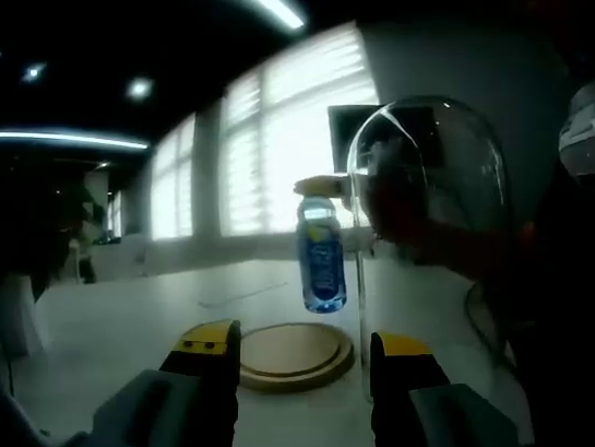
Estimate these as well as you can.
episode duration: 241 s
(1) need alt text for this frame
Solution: A wrist-camera view of a robot gripper over a white table in a room with bright windows.
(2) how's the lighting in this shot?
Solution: Uneven, with blown-out windows and a very dark ceiling and right side.
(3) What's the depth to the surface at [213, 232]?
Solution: Approx. 263.6 centimeters
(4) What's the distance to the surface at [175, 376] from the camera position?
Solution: Approx. 5.6 centimeters
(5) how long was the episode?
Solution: The episode was 241 s long.
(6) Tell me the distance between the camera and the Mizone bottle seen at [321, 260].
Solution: Approx. 35.1 centimeters
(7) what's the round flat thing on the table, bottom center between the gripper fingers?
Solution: a round wooden base
